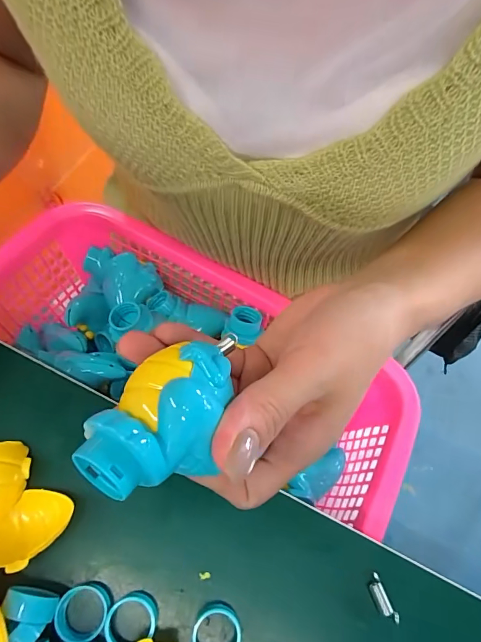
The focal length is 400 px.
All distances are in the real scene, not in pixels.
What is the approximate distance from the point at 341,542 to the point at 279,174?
0.209 metres

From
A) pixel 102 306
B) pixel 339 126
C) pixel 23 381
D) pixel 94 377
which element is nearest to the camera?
pixel 339 126

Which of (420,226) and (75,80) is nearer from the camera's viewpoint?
(75,80)

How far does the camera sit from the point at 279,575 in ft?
0.748

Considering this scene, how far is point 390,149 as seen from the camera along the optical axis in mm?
170

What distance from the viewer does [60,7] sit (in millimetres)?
169

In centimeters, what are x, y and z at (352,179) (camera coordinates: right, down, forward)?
(4.9, -6.0, 18.4)

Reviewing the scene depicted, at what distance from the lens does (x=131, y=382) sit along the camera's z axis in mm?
149

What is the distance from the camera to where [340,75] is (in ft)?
0.522

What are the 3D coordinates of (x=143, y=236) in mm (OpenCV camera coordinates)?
(-83, -70, 352)

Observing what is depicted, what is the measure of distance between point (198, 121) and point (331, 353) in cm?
11.6

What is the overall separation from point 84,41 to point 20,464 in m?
0.205

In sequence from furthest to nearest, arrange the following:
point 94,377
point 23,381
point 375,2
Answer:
1. point 94,377
2. point 23,381
3. point 375,2

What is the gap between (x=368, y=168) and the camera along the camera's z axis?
17.8cm

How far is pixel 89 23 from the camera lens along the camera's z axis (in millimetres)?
169

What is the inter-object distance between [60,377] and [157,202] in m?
0.205

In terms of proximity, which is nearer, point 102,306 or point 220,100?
point 220,100

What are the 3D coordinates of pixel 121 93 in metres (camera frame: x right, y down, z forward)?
(-0.051, -0.096, 0.183)

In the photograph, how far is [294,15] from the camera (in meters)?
0.152

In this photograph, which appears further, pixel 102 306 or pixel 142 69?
pixel 102 306

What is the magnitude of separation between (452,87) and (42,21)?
16.3cm

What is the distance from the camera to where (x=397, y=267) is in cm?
21.6

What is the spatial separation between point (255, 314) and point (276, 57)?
0.193m
